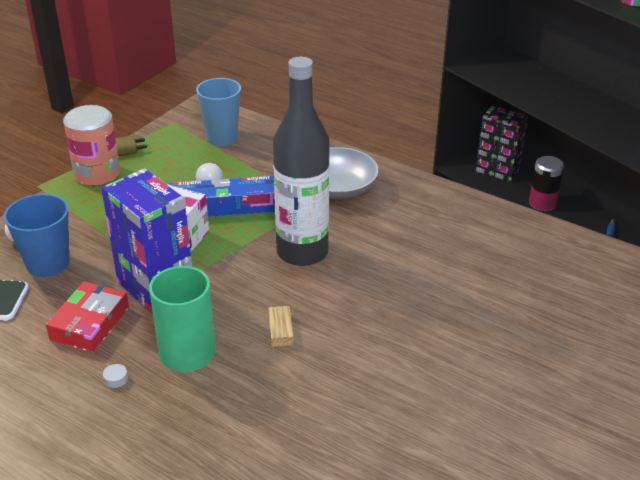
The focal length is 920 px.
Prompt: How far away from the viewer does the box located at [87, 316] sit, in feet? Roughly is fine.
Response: About 4 ft.

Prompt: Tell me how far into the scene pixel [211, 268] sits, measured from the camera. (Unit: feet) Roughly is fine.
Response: About 4 ft.

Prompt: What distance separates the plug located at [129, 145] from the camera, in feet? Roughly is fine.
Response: About 5 ft.

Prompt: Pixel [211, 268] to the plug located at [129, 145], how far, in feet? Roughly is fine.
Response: About 1 ft.

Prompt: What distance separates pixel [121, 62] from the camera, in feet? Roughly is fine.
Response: About 11 ft.

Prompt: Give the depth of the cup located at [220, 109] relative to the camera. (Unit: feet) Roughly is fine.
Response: About 5 ft.

